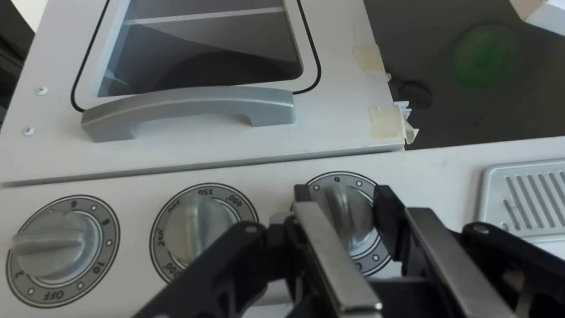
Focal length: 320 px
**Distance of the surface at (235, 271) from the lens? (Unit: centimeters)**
9.8 centimeters

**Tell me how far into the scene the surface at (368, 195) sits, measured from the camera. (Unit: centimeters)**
17.8 centimeters

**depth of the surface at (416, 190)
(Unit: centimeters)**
18.0 centimeters

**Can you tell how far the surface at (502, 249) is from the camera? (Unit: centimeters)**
10.9 centimeters

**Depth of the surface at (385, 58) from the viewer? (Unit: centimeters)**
37.3 centimeters

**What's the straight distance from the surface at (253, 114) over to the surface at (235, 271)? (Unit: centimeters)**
11.1 centimeters

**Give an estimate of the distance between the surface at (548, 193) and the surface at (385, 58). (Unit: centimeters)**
24.4 centimeters

